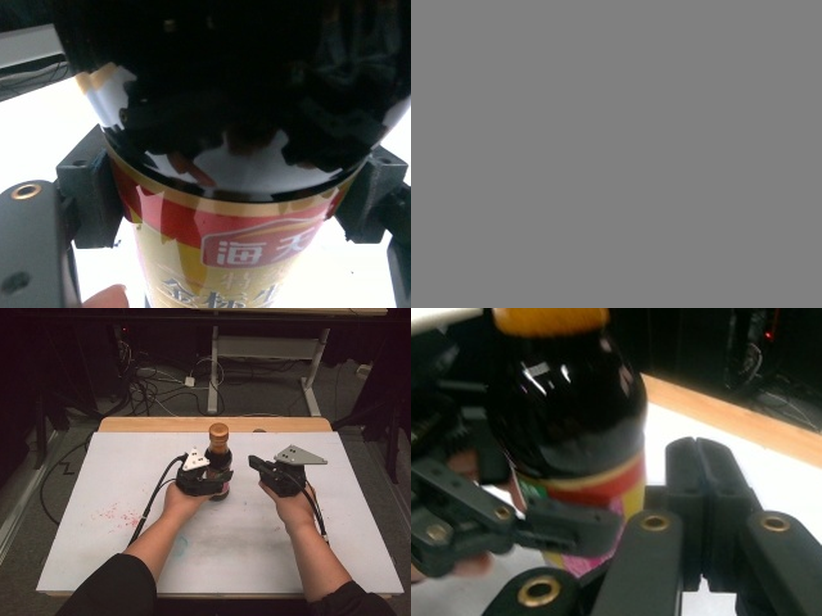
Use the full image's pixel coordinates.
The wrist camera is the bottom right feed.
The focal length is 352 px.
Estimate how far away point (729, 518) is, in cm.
7.8
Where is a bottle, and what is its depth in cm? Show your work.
Position in the image: (564, 416)
Edge pixels: (489, 389), (645, 392)
Apparent size = sqrt((645 - 489)^2 + (392 - 389)^2) = 156 px
Real size ≈ 5.9 cm
Depth = focal length * real size / apparent size = 352 * 5.9 / 156 = 13.3 cm
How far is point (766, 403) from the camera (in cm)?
184.2
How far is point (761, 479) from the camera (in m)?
0.344
